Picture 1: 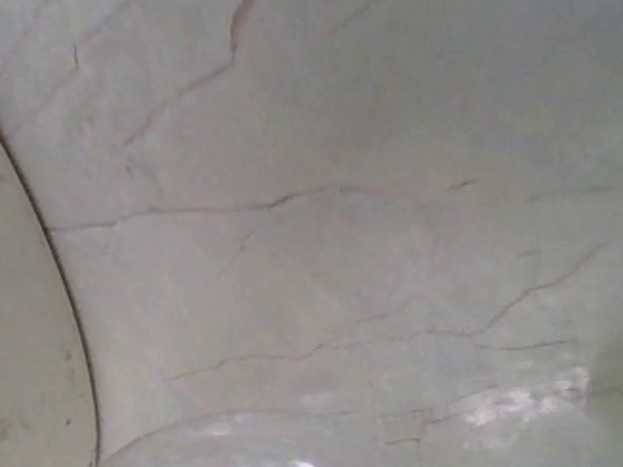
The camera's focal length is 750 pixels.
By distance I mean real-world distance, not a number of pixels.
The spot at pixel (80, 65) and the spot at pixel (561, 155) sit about 78mm from each other.
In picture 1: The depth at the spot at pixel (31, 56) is 130mm.
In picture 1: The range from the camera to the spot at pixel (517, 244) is 92mm.
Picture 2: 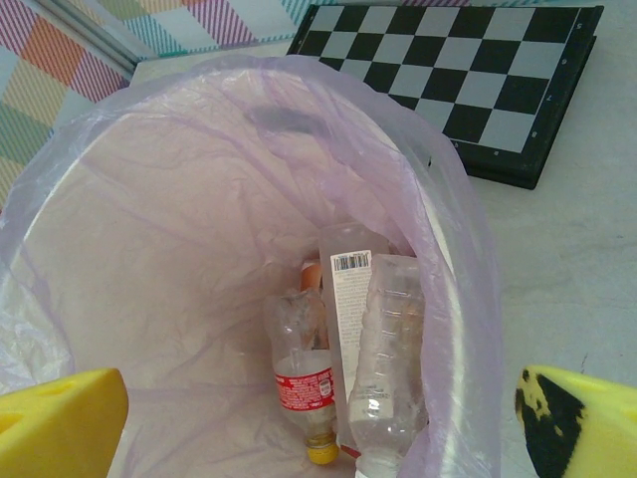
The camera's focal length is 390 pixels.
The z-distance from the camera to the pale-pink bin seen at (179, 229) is 308mm.
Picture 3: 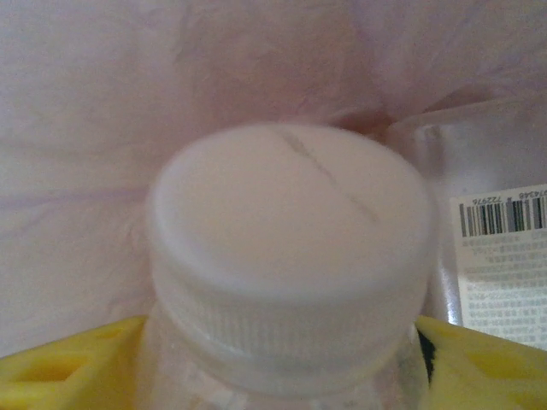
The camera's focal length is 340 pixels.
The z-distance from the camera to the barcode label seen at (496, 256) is 103mm.
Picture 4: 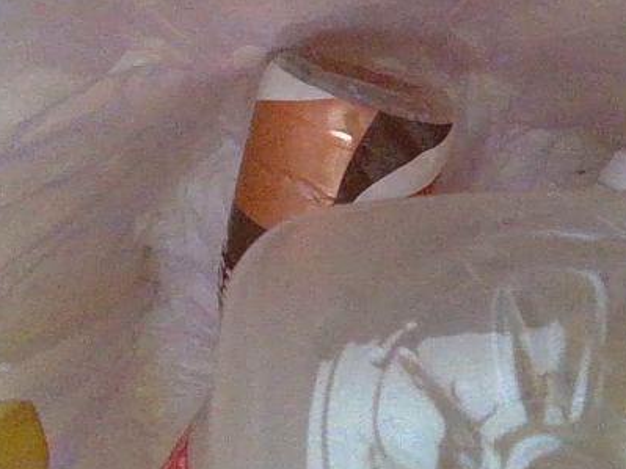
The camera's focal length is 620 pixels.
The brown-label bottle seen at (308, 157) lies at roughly 166mm from the camera.
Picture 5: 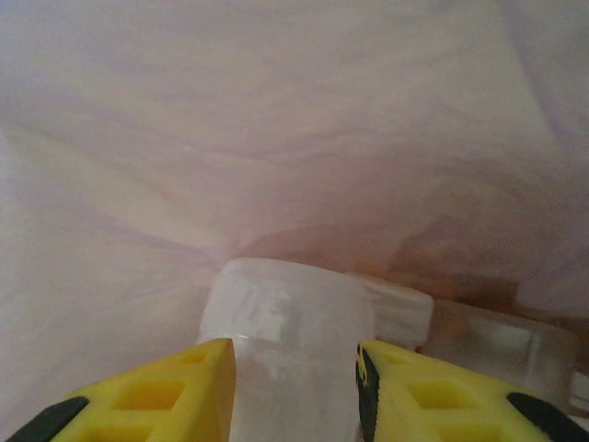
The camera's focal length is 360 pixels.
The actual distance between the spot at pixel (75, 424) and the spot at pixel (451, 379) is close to 66mm.
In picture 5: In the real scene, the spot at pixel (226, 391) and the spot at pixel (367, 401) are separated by 32mm, point to point.
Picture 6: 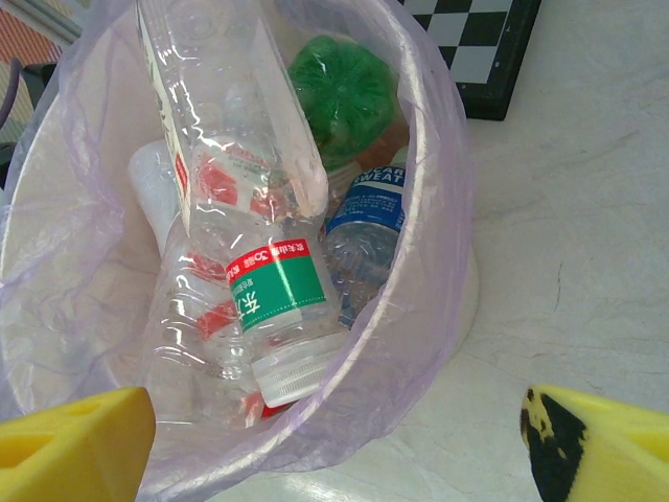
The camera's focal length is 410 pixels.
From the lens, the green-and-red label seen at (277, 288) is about 153mm away.
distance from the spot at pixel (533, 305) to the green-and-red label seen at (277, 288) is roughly 308mm
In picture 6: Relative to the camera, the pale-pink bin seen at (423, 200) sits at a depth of 131mm.
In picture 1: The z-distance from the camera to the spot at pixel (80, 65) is 124mm.
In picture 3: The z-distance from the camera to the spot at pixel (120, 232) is 126mm.
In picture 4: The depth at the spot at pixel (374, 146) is 161mm.
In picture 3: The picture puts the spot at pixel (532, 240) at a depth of 100mm.
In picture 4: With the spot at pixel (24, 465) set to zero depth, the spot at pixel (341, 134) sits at 69mm.
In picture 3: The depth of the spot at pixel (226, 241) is 67mm.
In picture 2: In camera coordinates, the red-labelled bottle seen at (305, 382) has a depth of 333mm.
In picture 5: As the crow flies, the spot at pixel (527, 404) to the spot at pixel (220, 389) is 57mm.
